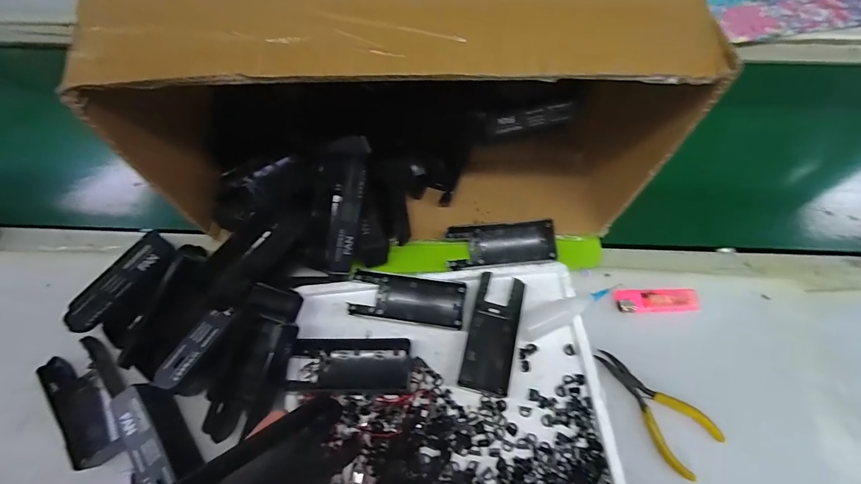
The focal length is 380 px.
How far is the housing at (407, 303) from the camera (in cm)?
36.0
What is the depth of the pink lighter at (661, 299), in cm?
38.5
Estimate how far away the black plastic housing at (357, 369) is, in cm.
34.1
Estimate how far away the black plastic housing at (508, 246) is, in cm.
38.7
